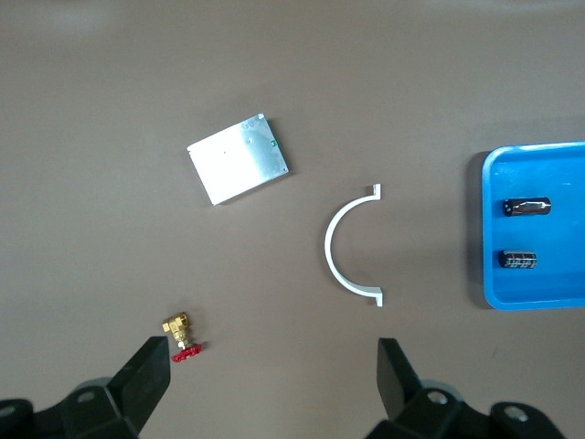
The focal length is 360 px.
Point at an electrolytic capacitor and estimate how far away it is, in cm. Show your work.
Position in the image: (516, 206)
Endpoints: (503, 207), (550, 206)
Span in the image = sqrt((550 - 503)^2 + (207 - 206)^2) = 47 px
Physical span ≈ 7.0 cm
Depth = focal length * physical span / span in the image = 360 * 7.0 / 47 = 53.6 cm
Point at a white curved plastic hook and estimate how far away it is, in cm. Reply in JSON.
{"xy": [370, 292], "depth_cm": 57.9}
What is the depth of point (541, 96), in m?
0.57
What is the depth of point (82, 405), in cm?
10.0
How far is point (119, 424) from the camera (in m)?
0.09
